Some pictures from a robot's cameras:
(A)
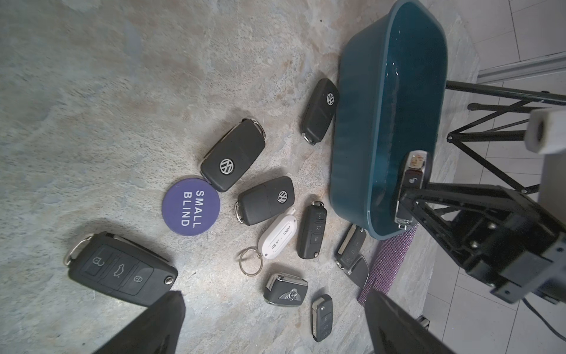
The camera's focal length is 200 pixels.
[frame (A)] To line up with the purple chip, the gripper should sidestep left.
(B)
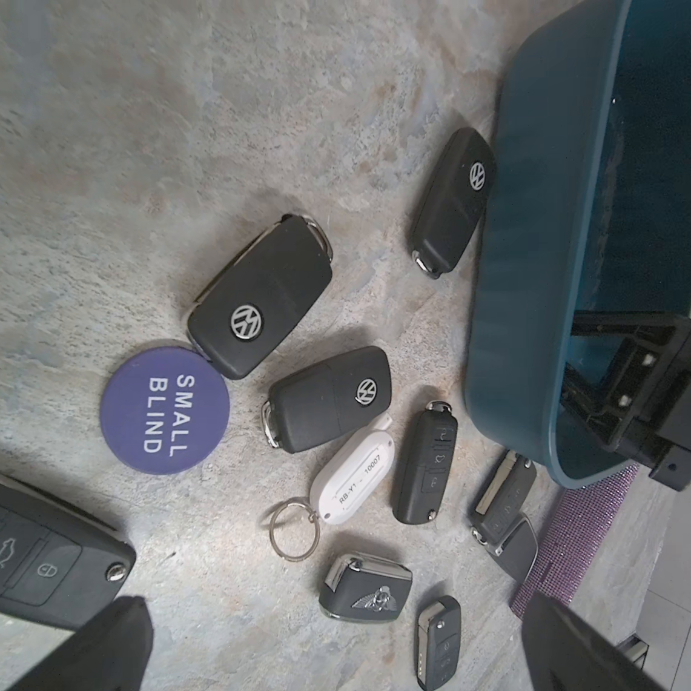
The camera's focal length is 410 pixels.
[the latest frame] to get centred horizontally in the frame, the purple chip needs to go right.
